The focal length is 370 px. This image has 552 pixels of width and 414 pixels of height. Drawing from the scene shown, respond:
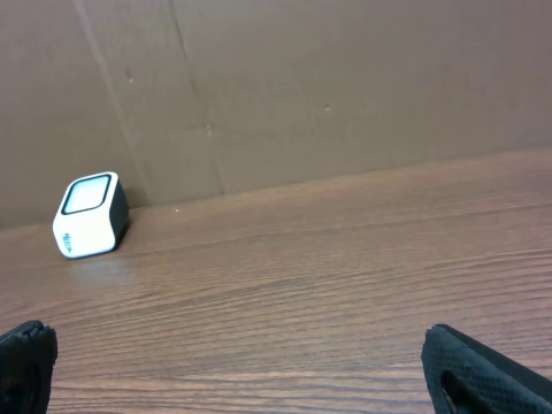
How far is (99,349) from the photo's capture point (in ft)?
1.193

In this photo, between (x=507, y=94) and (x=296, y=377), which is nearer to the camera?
(x=296, y=377)

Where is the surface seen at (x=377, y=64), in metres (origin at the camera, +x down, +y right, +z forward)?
(-0.203, 0.144, 0.544)

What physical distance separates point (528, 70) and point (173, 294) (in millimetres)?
560

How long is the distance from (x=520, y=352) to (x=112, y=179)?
54.9 cm

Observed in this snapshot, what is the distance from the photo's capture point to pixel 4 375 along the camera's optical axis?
71 millimetres

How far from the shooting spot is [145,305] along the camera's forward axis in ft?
1.355

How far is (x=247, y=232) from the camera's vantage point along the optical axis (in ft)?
1.694

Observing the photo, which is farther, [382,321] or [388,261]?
[388,261]

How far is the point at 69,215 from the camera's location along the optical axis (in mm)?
530

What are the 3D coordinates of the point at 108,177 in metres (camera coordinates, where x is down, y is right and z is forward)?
(-0.047, -0.271, 0.582)

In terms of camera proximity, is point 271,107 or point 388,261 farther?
point 271,107

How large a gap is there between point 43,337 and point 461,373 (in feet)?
0.314

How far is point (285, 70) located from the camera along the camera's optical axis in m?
0.555

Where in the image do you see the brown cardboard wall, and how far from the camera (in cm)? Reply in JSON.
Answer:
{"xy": [343, 79], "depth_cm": 55.6}

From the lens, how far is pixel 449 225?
0.443m

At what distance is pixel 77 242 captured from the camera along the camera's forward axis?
52.8 cm

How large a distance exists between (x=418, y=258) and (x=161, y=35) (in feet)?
1.519
